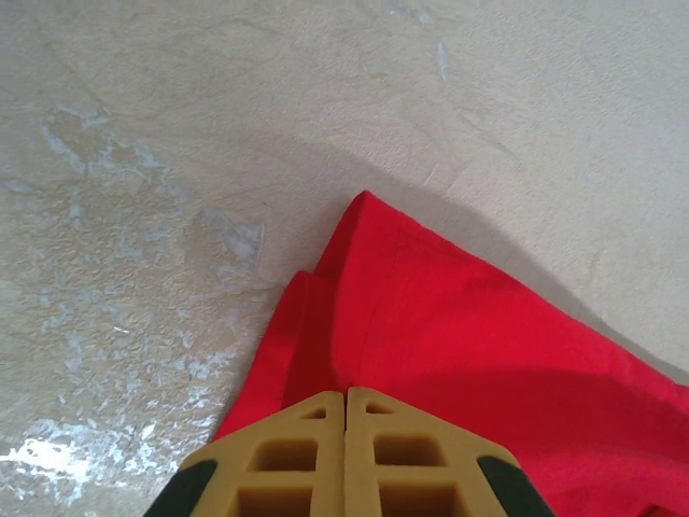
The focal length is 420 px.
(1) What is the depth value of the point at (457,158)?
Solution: 16.2 centimetres
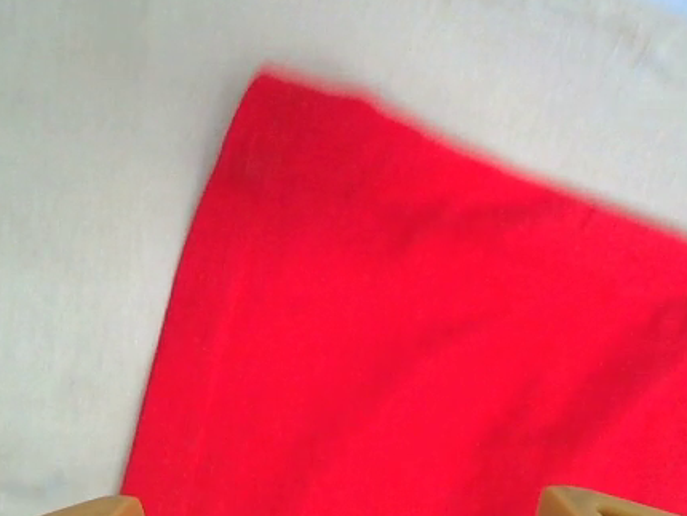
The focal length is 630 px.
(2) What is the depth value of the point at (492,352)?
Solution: 22.0 centimetres
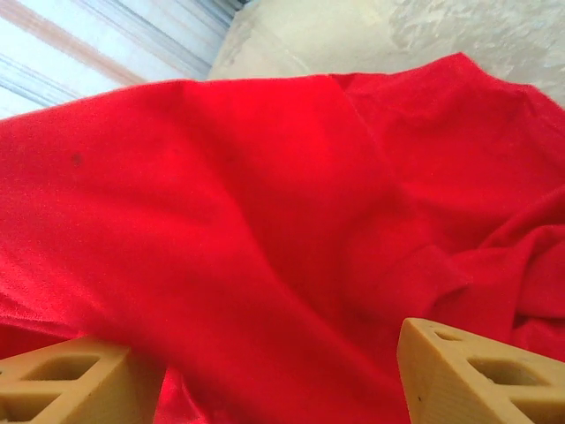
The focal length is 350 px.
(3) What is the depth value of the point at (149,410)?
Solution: 8.5 centimetres
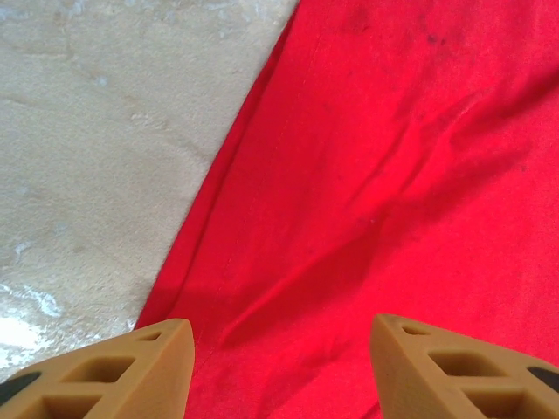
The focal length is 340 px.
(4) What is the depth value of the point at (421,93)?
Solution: 15.9 centimetres
